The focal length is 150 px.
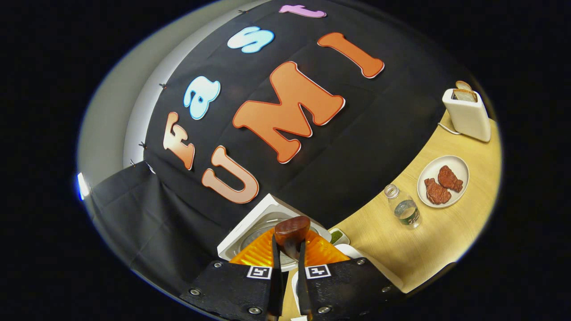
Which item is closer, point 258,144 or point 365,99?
point 365,99

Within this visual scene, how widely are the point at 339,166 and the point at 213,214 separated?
0.732m

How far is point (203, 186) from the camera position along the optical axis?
2.197ft

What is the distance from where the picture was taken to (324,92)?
0.418m

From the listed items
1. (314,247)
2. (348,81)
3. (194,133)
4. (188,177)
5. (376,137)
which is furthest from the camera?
(188,177)

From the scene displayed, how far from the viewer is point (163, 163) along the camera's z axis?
641 millimetres

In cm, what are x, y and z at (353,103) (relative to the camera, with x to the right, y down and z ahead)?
(22.3, -23.3, 41.1)

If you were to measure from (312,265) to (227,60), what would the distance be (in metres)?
0.687

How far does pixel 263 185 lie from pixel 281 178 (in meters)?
0.090

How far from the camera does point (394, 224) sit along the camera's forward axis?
328 mm

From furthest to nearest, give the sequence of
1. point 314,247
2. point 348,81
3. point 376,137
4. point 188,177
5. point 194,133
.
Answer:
point 188,177, point 194,133, point 376,137, point 348,81, point 314,247

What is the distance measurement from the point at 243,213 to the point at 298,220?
0.690 meters

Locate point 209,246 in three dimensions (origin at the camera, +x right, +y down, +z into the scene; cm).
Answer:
(-40.9, 49.6, 55.9)

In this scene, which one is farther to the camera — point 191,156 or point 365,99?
point 191,156

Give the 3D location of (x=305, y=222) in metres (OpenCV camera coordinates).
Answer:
(0.015, 0.055, 0.109)

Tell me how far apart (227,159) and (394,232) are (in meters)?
0.694

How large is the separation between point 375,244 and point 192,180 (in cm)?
88.4

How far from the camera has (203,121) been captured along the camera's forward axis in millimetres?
515

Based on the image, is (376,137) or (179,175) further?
(179,175)

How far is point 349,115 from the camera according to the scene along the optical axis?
0.432m

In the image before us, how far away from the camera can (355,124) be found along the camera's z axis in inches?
17.35

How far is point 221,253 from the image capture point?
23.0 centimetres

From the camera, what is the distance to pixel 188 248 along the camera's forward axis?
46.3 cm
